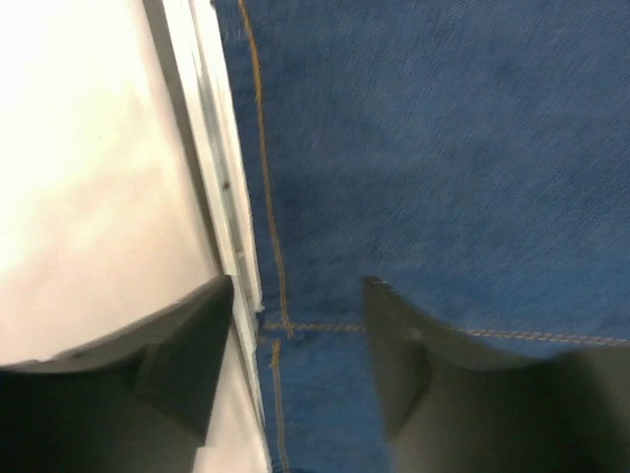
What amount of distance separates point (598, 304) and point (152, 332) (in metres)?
0.18

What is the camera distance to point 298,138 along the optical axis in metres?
0.17

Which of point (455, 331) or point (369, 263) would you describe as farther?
point (369, 263)

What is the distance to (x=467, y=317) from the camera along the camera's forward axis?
0.18 metres

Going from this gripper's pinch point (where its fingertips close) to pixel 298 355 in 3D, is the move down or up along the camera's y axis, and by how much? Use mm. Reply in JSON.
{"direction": "down", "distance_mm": 51}

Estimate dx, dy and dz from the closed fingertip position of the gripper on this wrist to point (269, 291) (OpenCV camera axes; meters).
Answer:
(-0.018, 0.012, 0.062)

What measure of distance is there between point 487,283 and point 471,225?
30 mm

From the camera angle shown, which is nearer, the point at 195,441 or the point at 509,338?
the point at 195,441

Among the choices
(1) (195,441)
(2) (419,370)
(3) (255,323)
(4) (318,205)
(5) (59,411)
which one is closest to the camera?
(5) (59,411)

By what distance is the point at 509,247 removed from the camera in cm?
16.5

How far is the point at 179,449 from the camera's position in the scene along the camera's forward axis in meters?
0.09

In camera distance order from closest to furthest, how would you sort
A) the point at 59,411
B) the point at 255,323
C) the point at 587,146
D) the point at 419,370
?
1. the point at 59,411
2. the point at 419,370
3. the point at 587,146
4. the point at 255,323

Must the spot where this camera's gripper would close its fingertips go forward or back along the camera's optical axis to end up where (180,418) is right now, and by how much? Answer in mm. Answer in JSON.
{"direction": "back", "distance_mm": 58}

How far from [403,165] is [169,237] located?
0.14 m

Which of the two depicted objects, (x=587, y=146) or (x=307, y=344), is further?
(x=307, y=344)

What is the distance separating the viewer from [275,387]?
0.24 meters

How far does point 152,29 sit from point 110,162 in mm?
66

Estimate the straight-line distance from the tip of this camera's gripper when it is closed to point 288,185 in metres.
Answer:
0.05

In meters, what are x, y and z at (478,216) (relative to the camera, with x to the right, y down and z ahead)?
(0.071, -0.009, 0.163)

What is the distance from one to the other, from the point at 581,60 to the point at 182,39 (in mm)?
161

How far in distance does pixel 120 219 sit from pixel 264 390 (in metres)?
0.14

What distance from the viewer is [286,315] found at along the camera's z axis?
8.43 inches

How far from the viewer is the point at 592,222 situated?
0.497ft

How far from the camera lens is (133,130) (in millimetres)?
197

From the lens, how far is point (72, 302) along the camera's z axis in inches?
6.86

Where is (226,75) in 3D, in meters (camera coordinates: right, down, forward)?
(-0.036, -0.071, 0.167)

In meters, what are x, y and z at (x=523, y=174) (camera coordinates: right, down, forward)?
(0.084, -0.025, 0.151)
